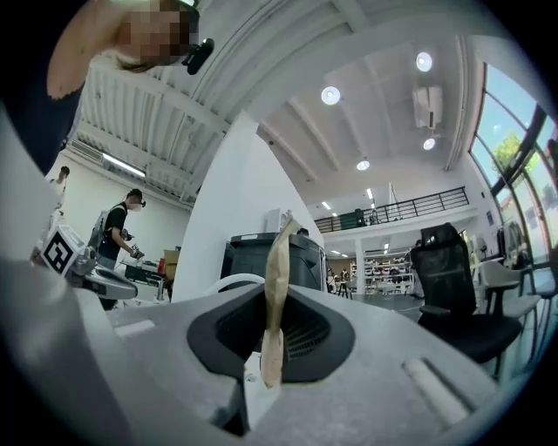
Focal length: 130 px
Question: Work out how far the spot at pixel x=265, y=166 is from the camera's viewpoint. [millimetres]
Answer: Approximately 2583 mm

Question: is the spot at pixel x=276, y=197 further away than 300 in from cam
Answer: No

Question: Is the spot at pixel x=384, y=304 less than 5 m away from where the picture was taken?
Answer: Yes

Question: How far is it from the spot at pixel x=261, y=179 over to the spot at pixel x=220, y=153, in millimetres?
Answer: Approximately 1521 mm

